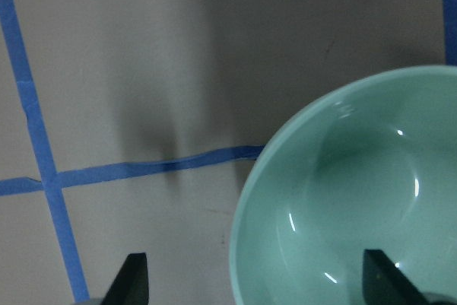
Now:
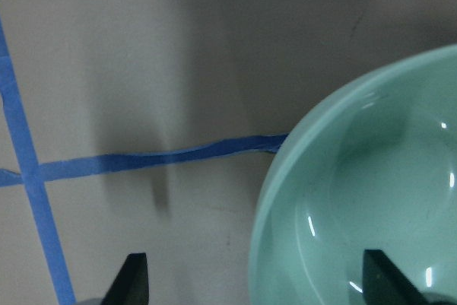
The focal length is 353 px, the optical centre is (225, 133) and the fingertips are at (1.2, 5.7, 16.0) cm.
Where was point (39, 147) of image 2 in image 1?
[58, 158]
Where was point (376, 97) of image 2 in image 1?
[346, 110]
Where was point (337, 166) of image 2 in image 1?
[314, 171]
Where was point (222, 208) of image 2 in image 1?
[216, 211]
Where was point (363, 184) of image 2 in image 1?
[339, 187]
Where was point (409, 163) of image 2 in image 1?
[379, 168]
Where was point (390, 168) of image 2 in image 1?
[365, 173]
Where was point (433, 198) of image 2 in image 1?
[402, 199]
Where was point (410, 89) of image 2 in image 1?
[375, 103]
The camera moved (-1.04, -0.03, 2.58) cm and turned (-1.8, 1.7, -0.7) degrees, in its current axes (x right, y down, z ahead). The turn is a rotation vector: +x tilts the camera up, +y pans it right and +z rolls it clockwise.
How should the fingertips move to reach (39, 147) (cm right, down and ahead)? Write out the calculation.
In image 1: (58, 158)
Lens distortion: small
Corrected for the turn = (58, 158) rotated by (1.8, -1.7, 0.7) degrees = (45, 145)
Parallax in x = 45 - 39 = 6 px, too small to triangulate
Depth: about 17.8 cm
Right of the camera = (x - centre x) * depth / focal length = (39 - 225) * 17.8 / 353 = -9.4 cm
Down from the camera = (y - centre y) * depth / focal length = (147 - 133) * 17.8 / 353 = 0.7 cm
From the fingertips = (right, down, depth) - fingertips = (-9.4, 0.7, 17.8) - (1.2, 5.7, 16.0) = (-10.6, -5.0, 1.8) cm
Would closing now pinch that exact spot? no
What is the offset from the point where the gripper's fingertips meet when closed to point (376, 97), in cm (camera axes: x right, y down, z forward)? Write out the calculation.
In image 1: (346, 110)
Lens distortion: small
Corrected for the turn = (346, 110) rotated by (1.8, -1.7, 0.7) degrees = (335, 101)
Parallax in x = 335 - 376 = -41 px
Pixels from centre = 335 - 225 = 110 px
Depth = (focal length * move right - pixels from centre * move ahead) / parallax = (353 * (-1.04) - 110 * 2.58) / (-41) = (-367.12 - 283.8) / (-41) = -650.92 / (-41) = 15.9 cm
Right of the camera = (x - centre x) * depth / focal length = (376 - 225) * 15.9 / 353 = 6.8 cm
Down from the camera = (y - centre y) * depth / focal length = (97 - 133) * 15.9 / 353 = -1.6 cm
From the fingertips = (right, down, depth) - fingertips = (6.8, -1.6, 15.9) - (1.2, 5.7, 16.0) = (5.6, -7.3, -0.1) cm
Would closing now pinch that exact spot? no
